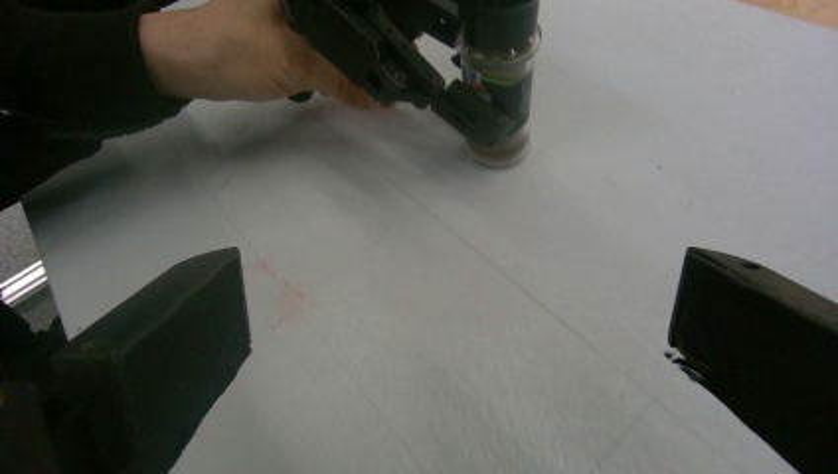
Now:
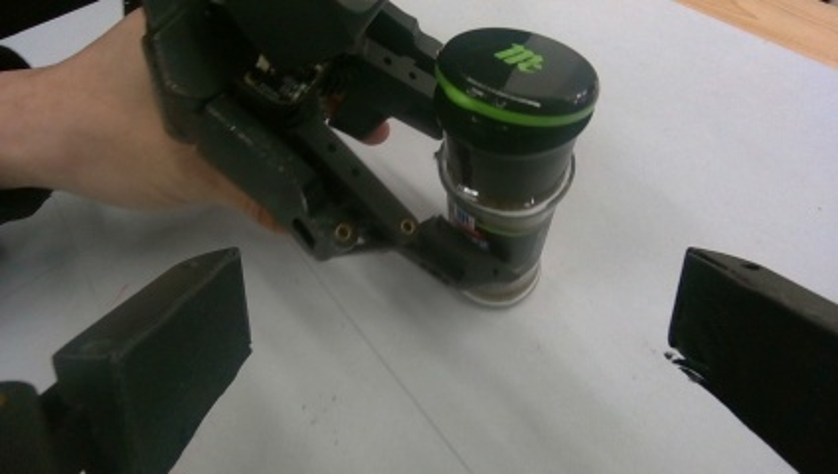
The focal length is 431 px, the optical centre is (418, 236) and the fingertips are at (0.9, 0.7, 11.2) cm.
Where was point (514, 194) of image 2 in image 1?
[504, 46]
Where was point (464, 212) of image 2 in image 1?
[473, 71]
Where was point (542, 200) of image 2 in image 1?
[522, 52]
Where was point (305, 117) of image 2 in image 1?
[374, 10]
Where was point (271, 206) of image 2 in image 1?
[352, 70]
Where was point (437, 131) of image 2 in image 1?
[454, 39]
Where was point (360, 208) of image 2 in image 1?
[408, 66]
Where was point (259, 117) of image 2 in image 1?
[351, 4]
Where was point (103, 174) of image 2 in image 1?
[236, 70]
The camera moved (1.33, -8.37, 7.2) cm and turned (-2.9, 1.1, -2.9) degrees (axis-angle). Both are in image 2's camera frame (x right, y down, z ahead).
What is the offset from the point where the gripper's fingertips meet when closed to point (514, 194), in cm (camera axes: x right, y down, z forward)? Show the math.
Same point in image 1: (504, 46)
Lens distortion: small
With the camera's turn undone = (504, 46) rotated by (2.9, -1.1, 2.9) degrees = (508, 25)
Shift in y = 25 - 194 = -169 px
Pixels from centre = 25 - 236 = -211 px
Depth = (focal length × move down - pixels from centre × move ahead) / shift = (431 × (-8.37) - (-211) × 7.2) / (-169) = (-3607.47 - (-1519.2)) / (-169) = -2088.27 / (-169) = 12.4 cm
Right of the camera = (x - centre x) × depth / focal length = (514 - 418) × 12.4 / 431 = 2.8 cm
Down from the camera = (y - centre y) × depth / focal length = (194 - 236) × 12.4 / 431 = -1.2 cm
From the fingertips = (right, down, depth) - fingertips = (2.8, -1.2, 12.4) - (0.9, 0.7, 11.2) = (1.9, -1.9, 1.2) cm
Between the fingers? no
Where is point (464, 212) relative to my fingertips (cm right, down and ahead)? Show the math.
Same point in image 1: (473, 71)
Lens distortion: small
With the camera's turn undone = (473, 71) rotated by (2.9, -1.1, 2.9) degrees = (475, 49)
Shift in y = 49 - 212 = -163 px
Pixels from centre = 49 - 236 = -187 px
Depth = (focal length × move down - pixels from centre × move ahead) / shift = (431 × (-8.37) - (-187) × 7.2) / (-163) = (-3607.47 - (-1346.4)) / (-163) = -2261.07 / (-163) = 13.9 cm
Right of the camera = (x - centre x) × depth / focal length = (464 - 418) × 13.9 / 431 = 1.5 cm
Down from the camera = (y - centre y) × depth / focal length = (212 - 236) × 13.9 / 431 = -0.8 cm
From the fingertips = (right, down, depth) - fingertips = (1.5, -0.8, 13.9) - (0.9, 0.7, 11.2) = (0.6, -1.5, 2.7) cm
Between the fingers? no
